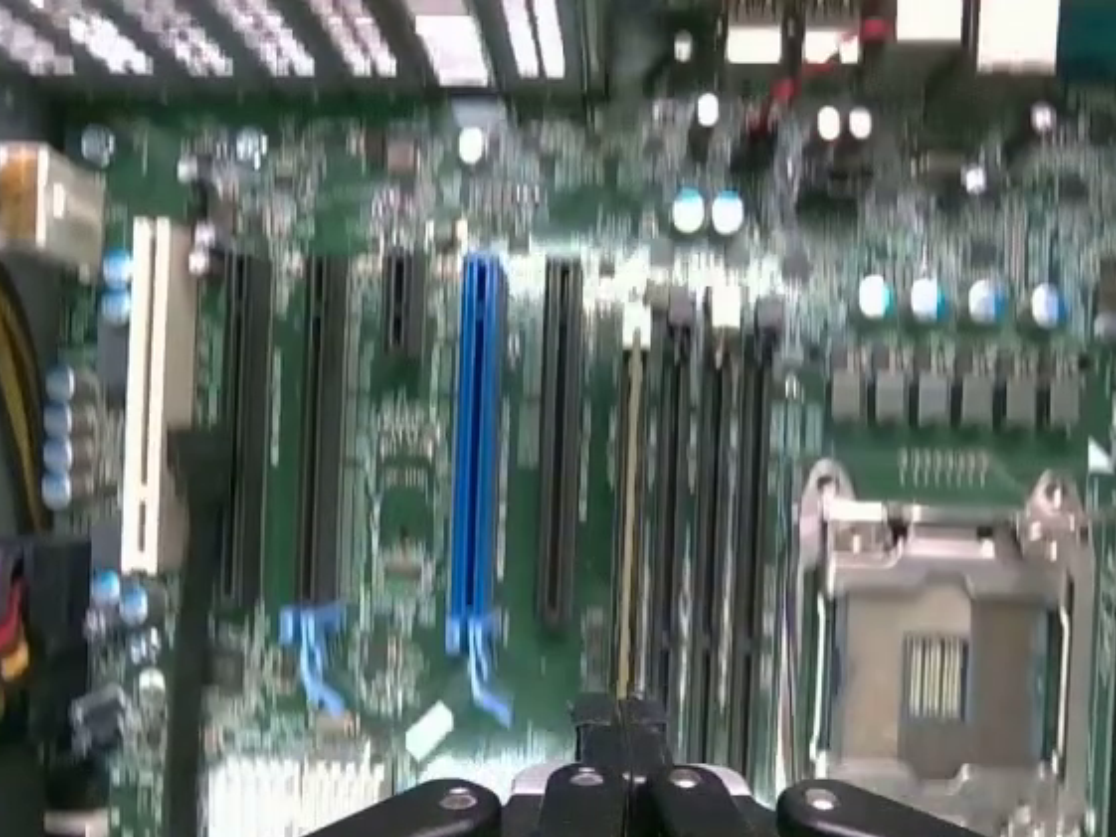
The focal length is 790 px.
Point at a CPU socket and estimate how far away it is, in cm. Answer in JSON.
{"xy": [943, 657], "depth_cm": 19.4}
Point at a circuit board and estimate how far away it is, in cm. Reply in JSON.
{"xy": [912, 333], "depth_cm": 19.7}
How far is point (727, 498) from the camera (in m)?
0.197
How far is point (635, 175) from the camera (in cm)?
20.1
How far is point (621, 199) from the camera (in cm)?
20.1
